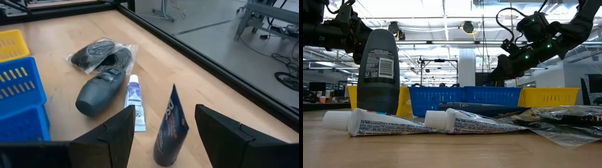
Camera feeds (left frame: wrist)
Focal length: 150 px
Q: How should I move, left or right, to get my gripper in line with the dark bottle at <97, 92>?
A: I'm going with left.
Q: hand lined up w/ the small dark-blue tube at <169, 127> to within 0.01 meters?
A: no
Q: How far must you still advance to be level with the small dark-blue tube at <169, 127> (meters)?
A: 0.016 meters in the pointing direction.
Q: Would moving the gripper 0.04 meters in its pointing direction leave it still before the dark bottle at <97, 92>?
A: yes
